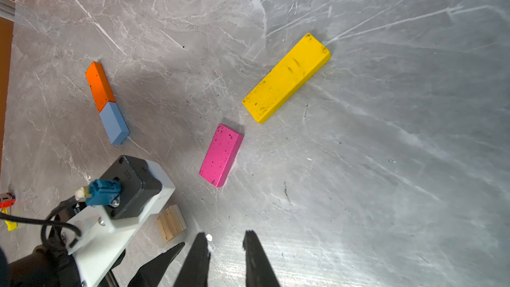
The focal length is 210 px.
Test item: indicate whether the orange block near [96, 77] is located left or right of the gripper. Hmm, left.
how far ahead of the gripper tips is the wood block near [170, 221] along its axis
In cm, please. It's 11.9 centimeters.
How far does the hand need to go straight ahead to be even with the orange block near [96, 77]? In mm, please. 295 millimeters.
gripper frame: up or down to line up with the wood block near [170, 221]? In gripper coordinates, the vertical direction toward the wood block near [170, 221] is down.
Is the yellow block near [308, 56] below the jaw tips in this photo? No.
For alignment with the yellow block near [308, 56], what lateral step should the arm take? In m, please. Should be 0.075 meters right.
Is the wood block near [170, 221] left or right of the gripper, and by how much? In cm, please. Around 6.9 centimeters left.
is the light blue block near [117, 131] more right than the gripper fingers no
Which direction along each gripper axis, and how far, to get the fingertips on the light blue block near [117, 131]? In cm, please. The gripper should go 16.7 centimeters left, 6.8 centimeters down and 21.9 centimeters forward.
